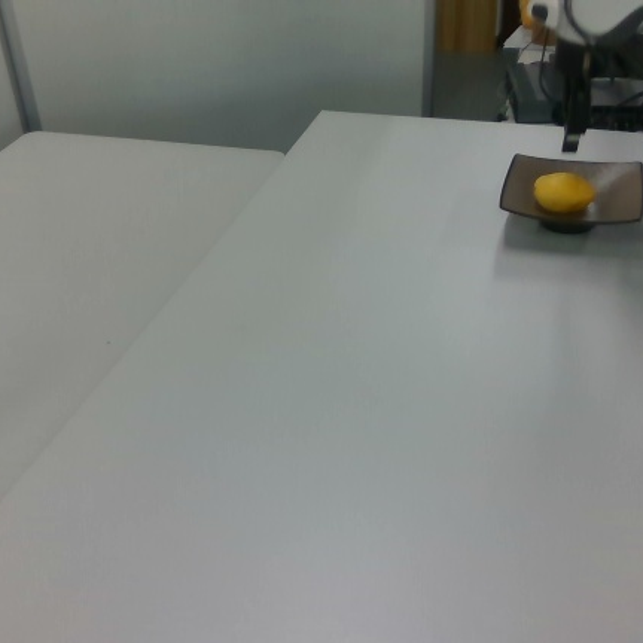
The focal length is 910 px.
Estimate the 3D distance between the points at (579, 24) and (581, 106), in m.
0.182
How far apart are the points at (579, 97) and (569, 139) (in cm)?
7.2
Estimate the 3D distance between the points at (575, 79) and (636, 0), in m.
0.234
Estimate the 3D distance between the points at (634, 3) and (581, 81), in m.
0.230
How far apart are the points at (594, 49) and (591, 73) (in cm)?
3.5
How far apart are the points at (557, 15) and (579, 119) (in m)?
0.145
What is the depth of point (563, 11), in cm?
122.2
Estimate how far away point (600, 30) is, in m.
1.089
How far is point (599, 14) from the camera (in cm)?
107.7
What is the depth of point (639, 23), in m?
1.065
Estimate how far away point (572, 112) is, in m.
1.277
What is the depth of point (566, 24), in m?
1.228
